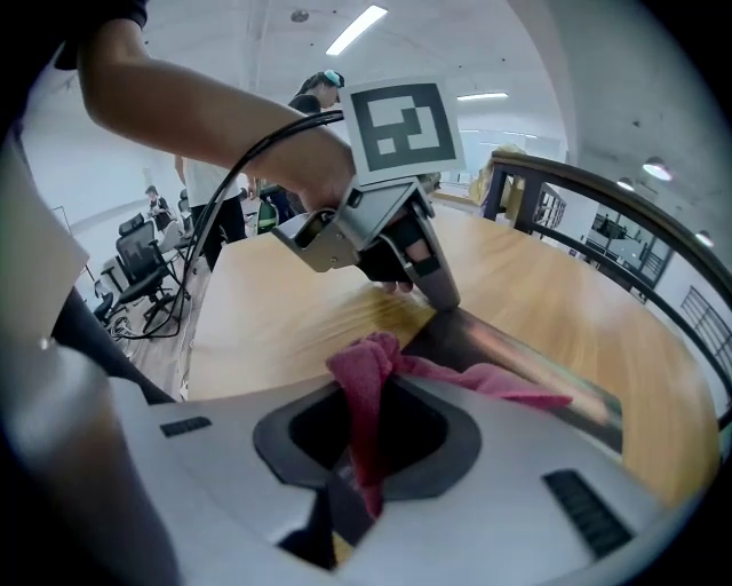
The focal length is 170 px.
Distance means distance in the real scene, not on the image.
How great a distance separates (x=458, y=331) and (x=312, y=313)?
0.15 metres

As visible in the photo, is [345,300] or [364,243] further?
[345,300]

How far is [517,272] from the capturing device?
0.777 ft

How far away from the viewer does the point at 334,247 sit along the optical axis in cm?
14.3

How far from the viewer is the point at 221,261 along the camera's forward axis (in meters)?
0.29

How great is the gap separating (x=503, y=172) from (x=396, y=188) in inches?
29.11

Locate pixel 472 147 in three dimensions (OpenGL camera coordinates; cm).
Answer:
(271.7, 376.6, -343.1)

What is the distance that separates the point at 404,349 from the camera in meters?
0.14

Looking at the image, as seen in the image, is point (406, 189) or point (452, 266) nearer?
point (406, 189)

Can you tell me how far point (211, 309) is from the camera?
17.6cm

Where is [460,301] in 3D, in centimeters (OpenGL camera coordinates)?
(9.3, -1.4, -16.8)

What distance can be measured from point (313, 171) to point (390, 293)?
14.5cm

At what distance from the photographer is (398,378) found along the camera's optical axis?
91mm

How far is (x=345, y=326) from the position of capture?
0.529 ft

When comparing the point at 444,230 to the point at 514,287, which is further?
the point at 444,230

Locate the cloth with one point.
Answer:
(366,379)

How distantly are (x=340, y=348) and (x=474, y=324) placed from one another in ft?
0.43

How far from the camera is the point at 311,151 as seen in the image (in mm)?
105
